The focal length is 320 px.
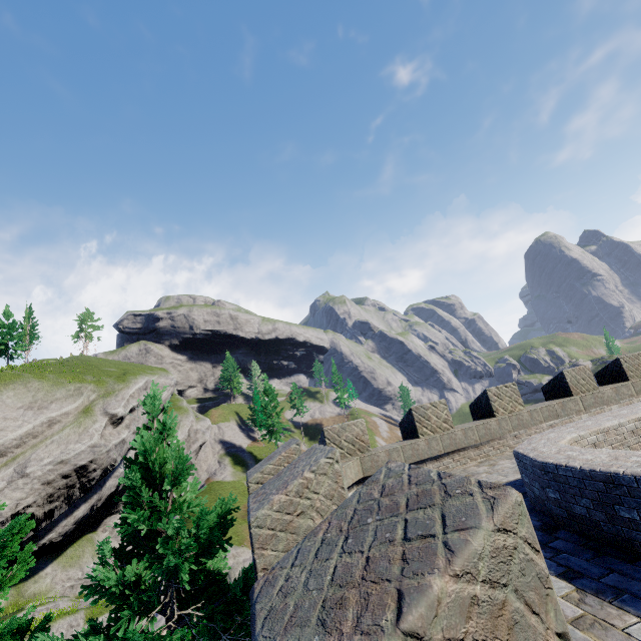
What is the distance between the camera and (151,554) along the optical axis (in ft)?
24.7

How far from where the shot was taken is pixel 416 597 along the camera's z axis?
1.21 m

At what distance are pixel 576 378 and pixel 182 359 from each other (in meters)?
78.8

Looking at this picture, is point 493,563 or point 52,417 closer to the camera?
point 493,563

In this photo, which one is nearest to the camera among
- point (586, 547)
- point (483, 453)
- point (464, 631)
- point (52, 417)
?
point (464, 631)

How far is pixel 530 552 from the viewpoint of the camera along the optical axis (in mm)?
1309

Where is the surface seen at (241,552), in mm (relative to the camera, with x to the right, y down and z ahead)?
(-8962, 26428, 36531)

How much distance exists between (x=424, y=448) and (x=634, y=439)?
478 centimetres

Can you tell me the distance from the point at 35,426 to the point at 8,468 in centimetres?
398

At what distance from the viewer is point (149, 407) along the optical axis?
8094mm

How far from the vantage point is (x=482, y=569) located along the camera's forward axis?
1247 mm

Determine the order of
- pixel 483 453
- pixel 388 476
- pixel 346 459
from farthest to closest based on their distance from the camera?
pixel 483 453 → pixel 346 459 → pixel 388 476

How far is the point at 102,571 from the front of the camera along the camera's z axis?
19.8 ft

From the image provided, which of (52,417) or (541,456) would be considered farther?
(52,417)

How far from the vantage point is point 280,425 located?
55.8 m

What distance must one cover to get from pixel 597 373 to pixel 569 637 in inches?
653

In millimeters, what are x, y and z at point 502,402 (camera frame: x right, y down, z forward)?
(6359, 2855, 11211)

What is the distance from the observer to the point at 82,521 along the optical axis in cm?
3183

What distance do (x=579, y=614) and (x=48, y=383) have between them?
44590mm

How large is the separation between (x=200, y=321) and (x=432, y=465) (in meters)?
76.0

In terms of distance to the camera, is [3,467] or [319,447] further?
[3,467]

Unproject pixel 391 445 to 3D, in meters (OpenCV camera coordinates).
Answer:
(2.22, 3.93, 10.09)

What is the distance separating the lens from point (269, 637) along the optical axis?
1.54 meters
